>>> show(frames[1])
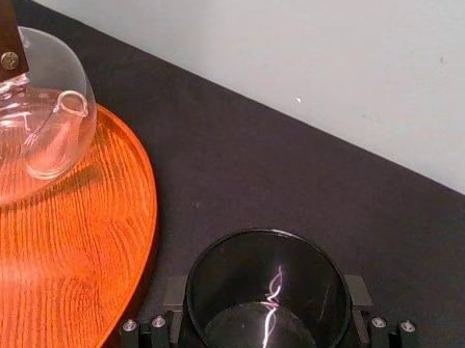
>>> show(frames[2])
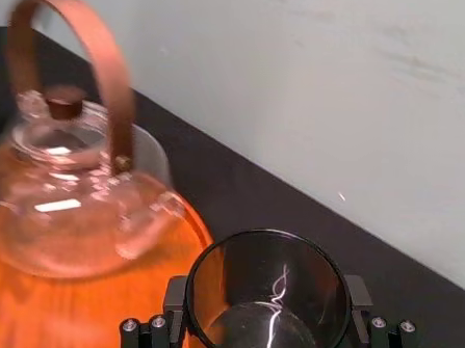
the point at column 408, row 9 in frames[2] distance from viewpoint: 30.8 centimeters.
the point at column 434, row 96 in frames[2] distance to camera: 31.6 centimeters.
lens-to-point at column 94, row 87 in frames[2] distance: 59.9 centimeters.
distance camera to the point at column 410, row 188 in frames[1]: 30.5 centimeters.
